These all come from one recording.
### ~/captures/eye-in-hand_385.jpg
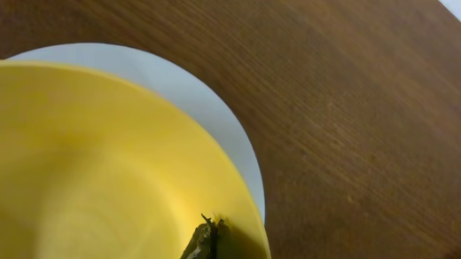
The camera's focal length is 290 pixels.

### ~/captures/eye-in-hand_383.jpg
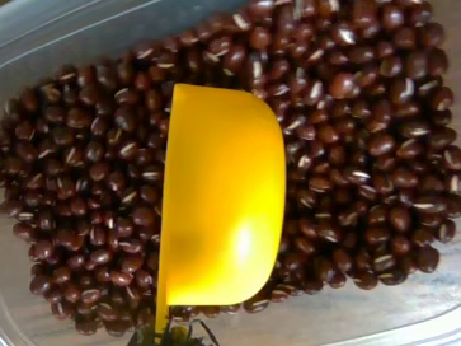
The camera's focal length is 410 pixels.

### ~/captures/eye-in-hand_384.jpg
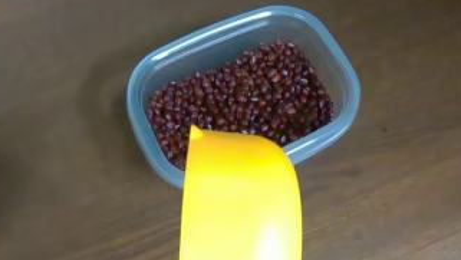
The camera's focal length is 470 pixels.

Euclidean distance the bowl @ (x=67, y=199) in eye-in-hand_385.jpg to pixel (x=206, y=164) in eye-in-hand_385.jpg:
5.5 cm
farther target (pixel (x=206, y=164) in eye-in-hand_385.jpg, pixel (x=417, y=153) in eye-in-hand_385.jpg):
pixel (x=417, y=153) in eye-in-hand_385.jpg
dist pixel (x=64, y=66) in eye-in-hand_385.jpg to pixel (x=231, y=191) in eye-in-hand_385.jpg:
6.3 cm
